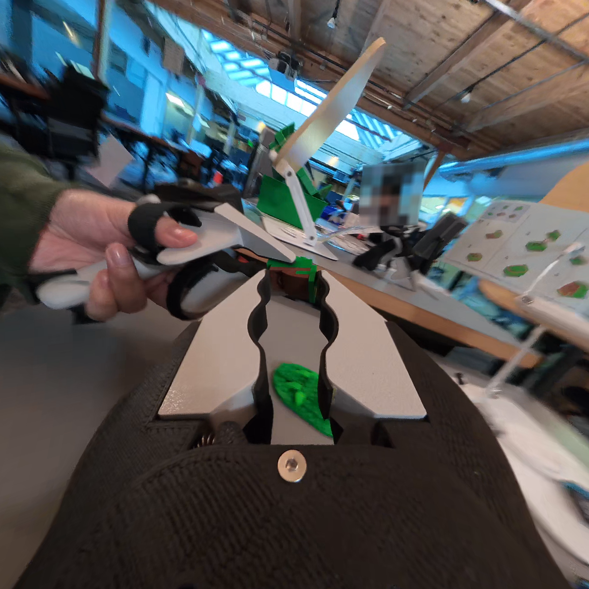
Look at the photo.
1. Identify the one closer to the camera: point 333,440 or the board near 506,248.
Point 333,440 sits closer.
2. Work out how far point 60,282 is from the camera's viewpoint. (in mm)
Maybe 160 mm.
3. Which is farther out, point 384,323 or the instruction sheet near 525,248?
The more distant is the instruction sheet near 525,248.
